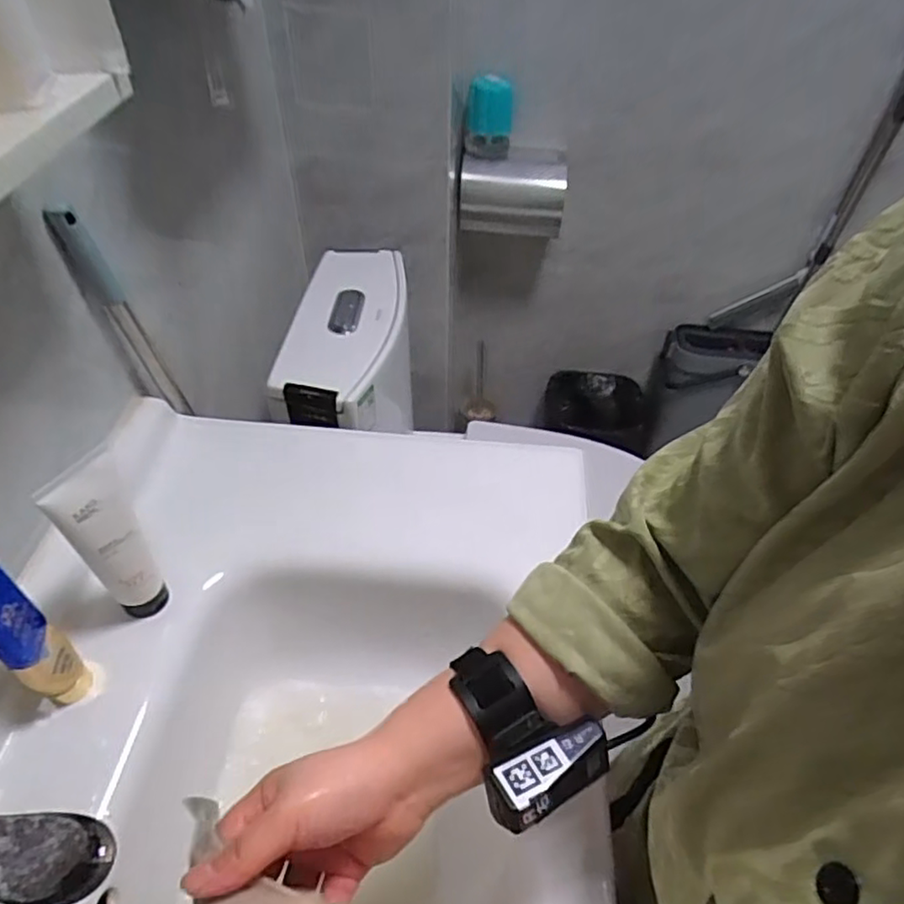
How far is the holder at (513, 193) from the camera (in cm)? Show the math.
Opposite edges: (457, 192), (566, 192)
Physical span ~ 21.6 cm
Span in pixels = 566 - 457 = 109 px
Focal length ~ 640 px
Depth = focal length * physical span / span in pixels = 640 * 21.6 / 109 = 126.8 cm
